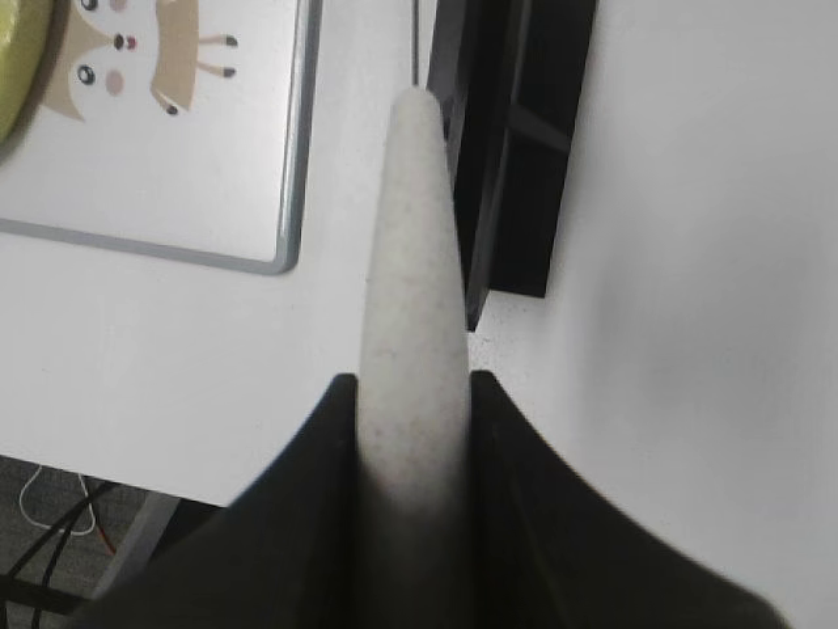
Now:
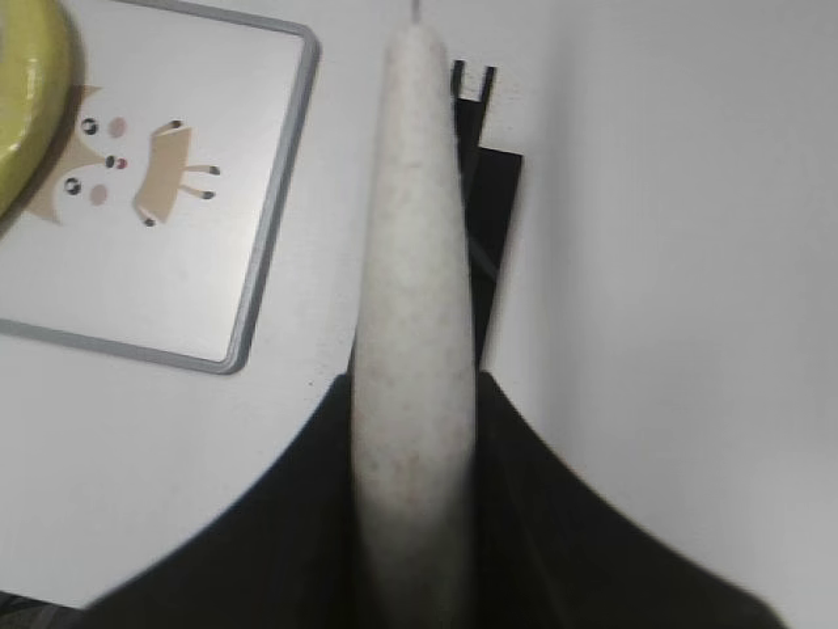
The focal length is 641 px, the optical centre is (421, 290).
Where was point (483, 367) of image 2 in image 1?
[557, 253]
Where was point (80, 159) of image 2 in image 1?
[86, 40]
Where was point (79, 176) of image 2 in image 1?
[90, 62]
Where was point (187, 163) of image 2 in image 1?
[200, 34]
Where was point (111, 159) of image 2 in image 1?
[119, 38]
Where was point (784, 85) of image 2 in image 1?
out of view
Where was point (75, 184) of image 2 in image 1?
[88, 72]
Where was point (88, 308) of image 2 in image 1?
[126, 211]
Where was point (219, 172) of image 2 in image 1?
[236, 43]
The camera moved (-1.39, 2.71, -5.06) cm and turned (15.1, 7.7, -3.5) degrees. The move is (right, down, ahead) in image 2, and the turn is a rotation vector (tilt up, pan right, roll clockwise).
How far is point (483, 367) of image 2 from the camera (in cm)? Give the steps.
Same point in image 1: (557, 253)
Lens distortion: small
Corrected for the turn = (557, 253) rotated by (-15.1, -7.7, 3.5) degrees = (467, 429)
Parallax in y = 429 - 367 = 62 px
Pixels from centre = 429 - 290 = 139 px
Depth = (focal length * move down - pixels from centre * move ahead) / parallax = (641 * 2.71 - 139 * (-5.06)) / 62 = (1737.11 - (-703.34)) / 62 = 2440.45 / 62 = 39.4 cm
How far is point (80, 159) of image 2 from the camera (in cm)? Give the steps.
Same point in image 1: (86, 40)
Lens distortion: small
Corrected for the turn = (86, 40) rotated by (-15.1, -7.7, 3.5) degrees = (8, 186)
Parallax in x = 8 - 80 = -72 px
Pixels from centre = 8 - 421 = -413 px
Depth = (focal length * move right - pixels from centre * move ahead) / parallax = (641 * (-1.39) - (-413) * (-5.06)) / (-72) = (-890.99 - 2089.78) / (-72) = -2980.77 / (-72) = 41.4 cm
